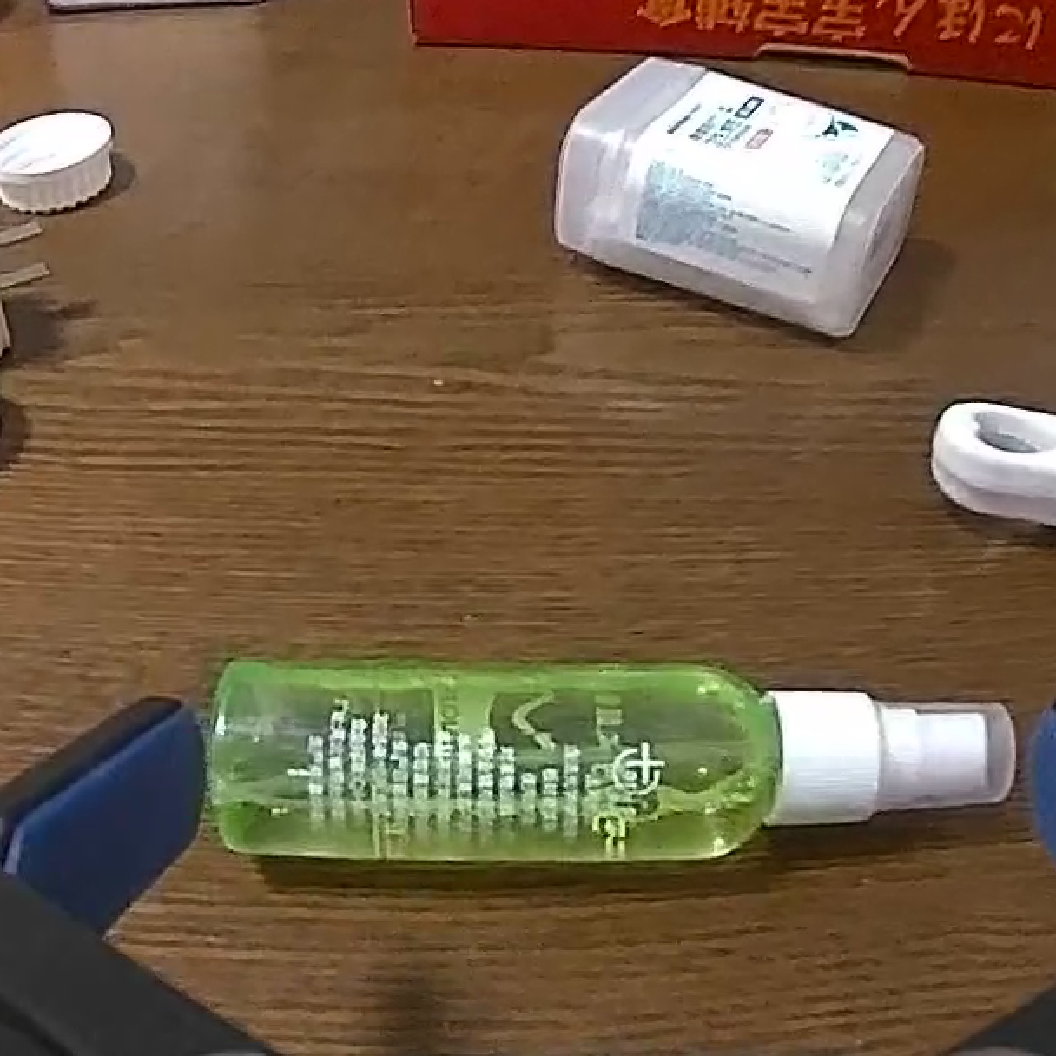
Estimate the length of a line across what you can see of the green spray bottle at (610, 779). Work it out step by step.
Real span ≈ 3.1 cm
Endpoints: (609, 862), (612, 665)
Span in pixels = √((612 − 609)² + (862 − 665)²) = 197 px
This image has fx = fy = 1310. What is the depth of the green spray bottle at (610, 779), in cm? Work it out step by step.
Distance from the camera = focal length × real span ÷ span in pixels = 1310 × 3.1 ÷ 197 = 20.6 cm
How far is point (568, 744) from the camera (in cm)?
19.2
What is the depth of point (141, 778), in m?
0.12
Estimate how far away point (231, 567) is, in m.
0.26
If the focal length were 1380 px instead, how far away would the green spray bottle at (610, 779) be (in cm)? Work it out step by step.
Distance from the camera = focal length × real span ÷ span in pixels = 1380 × 3.1 ÷ 197 = 21.7 cm
